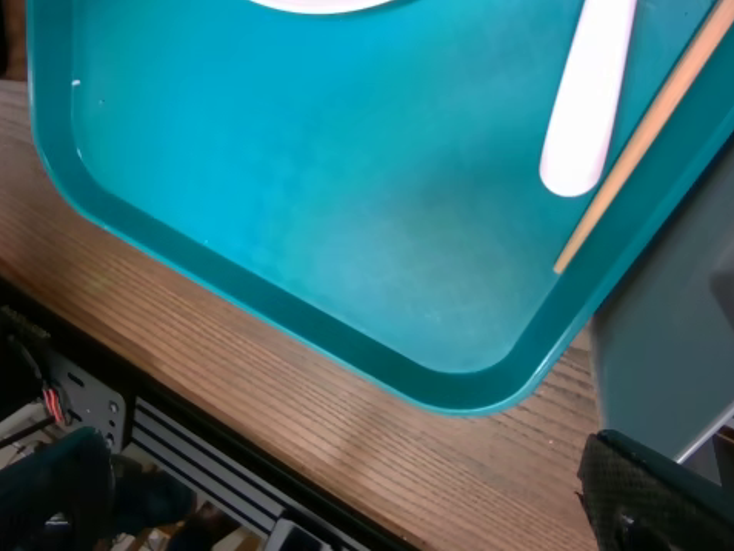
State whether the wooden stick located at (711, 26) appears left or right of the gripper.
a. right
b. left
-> a. right
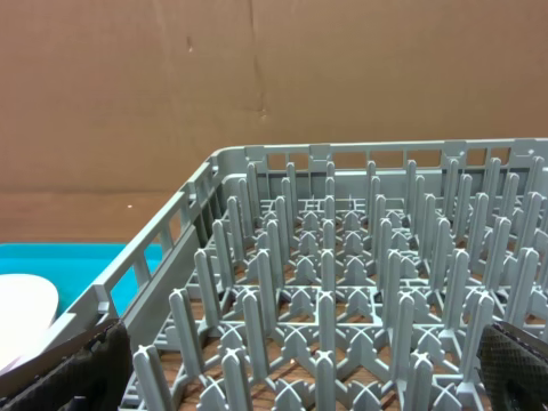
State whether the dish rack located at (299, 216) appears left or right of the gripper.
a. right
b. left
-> b. left
